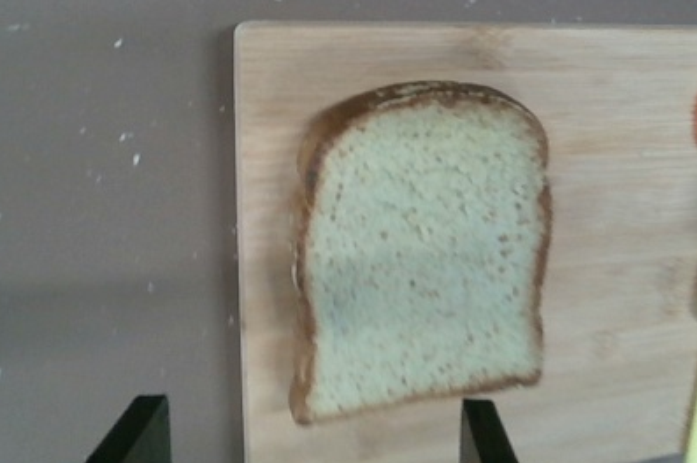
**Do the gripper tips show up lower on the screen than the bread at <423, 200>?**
Yes.

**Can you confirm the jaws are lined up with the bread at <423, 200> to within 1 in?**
No.

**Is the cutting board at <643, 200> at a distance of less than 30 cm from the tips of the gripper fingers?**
Yes.

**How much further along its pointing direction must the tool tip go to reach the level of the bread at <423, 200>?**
11.3 cm or so.

